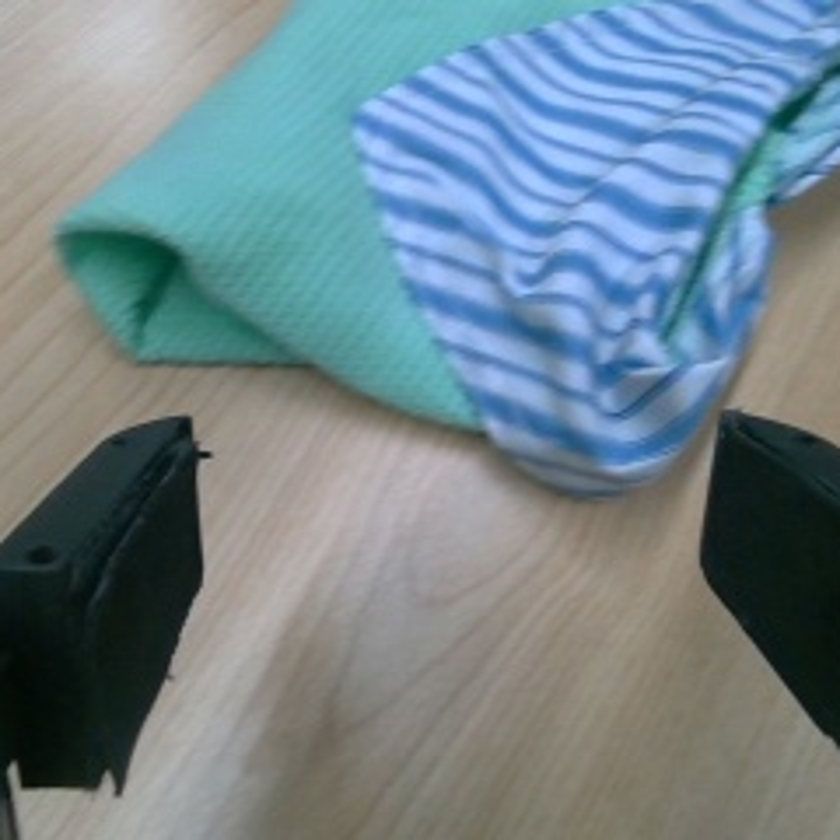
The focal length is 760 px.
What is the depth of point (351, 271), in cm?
15.4
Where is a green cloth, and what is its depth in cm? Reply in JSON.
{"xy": [229, 257], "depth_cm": 15.0}
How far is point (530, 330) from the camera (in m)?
0.143
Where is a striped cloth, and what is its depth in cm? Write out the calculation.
Pixel: (582, 155)
Opposite edges: (457, 56), (769, 257)
Size in pixels = √((769 - 457)² + (257 - 56)²) = 371 px
Real size ≈ 8.4 cm
Depth = focal length · real size / size in pixels = 760 · 8.4 / 371 = 17.2 cm
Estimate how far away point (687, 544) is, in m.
0.145
